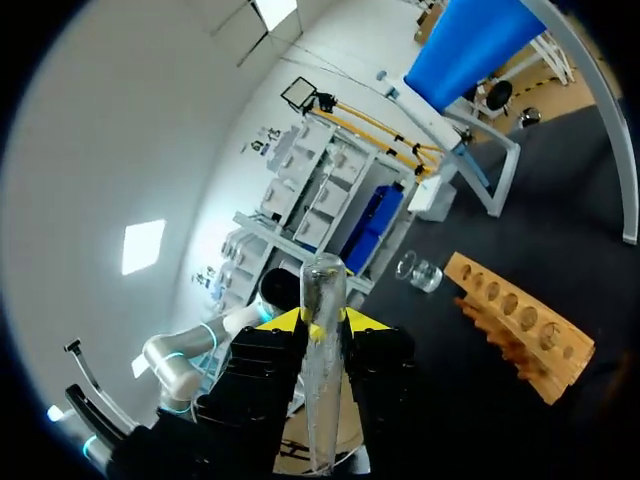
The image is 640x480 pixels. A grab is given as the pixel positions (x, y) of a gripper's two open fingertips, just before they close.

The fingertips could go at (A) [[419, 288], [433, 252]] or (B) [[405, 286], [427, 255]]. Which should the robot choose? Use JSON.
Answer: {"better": "B", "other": "slips"}

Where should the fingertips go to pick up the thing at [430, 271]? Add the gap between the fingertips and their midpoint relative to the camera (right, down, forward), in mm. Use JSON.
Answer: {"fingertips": [[406, 288], [425, 253]], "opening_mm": 84, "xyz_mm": [192, 78, 407]}

